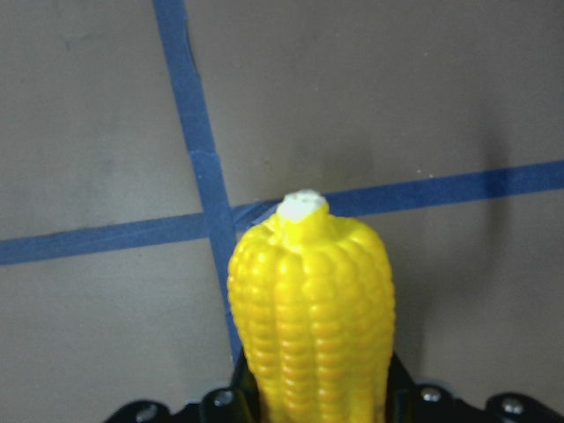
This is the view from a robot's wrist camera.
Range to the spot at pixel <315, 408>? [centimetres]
11.5
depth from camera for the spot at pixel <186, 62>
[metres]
0.132
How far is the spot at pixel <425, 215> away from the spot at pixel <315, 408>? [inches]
2.9
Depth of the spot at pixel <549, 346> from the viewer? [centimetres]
15.8
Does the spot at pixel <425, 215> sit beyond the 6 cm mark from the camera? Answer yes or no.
yes
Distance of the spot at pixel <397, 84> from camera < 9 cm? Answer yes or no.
no
